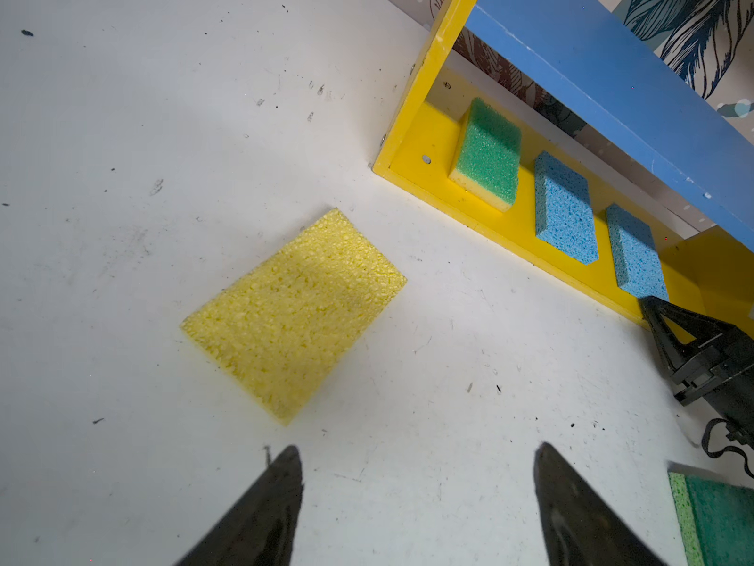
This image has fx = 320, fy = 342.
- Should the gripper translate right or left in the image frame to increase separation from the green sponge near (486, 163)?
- Left.
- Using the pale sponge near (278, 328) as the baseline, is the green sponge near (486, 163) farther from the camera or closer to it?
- Farther.
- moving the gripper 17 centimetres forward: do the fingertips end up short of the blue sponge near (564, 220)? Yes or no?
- Yes.
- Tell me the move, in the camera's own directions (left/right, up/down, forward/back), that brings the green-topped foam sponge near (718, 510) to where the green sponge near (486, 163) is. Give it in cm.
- Left by 21.5 centimetres; up by 31.1 centimetres; forward by 1.8 centimetres.
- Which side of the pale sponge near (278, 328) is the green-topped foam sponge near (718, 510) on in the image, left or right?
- Right.
